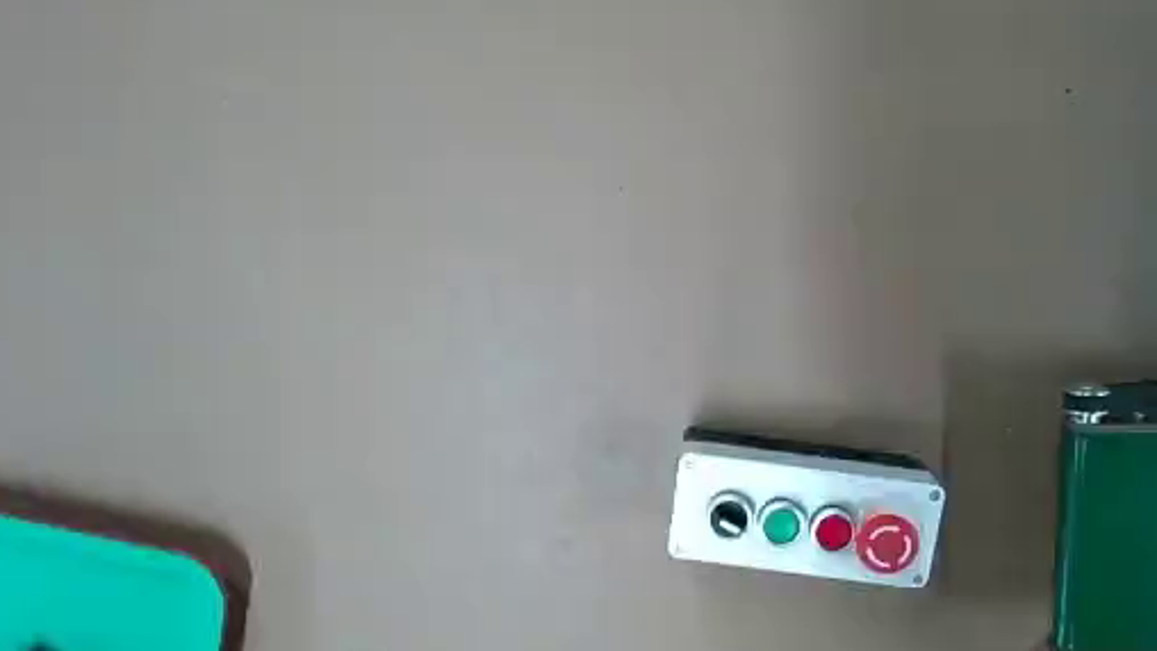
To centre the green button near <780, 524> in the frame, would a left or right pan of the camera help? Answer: right
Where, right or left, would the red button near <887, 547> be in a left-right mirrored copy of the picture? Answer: left
